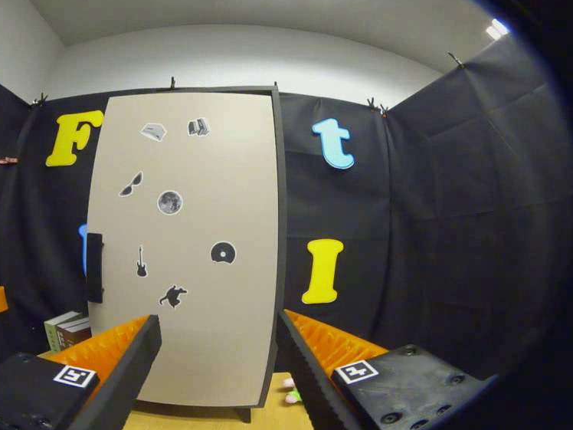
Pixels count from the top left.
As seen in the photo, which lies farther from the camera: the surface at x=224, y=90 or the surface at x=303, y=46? The surface at x=303, y=46
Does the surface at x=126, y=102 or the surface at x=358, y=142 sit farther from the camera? The surface at x=358, y=142
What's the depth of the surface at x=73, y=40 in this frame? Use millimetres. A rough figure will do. ~959mm
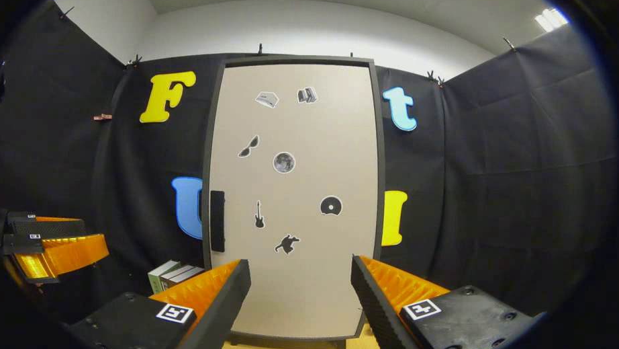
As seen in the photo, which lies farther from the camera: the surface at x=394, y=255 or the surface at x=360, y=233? The surface at x=394, y=255
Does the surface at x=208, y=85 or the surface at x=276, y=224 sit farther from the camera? The surface at x=208, y=85
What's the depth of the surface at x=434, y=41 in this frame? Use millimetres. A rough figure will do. ~1390mm
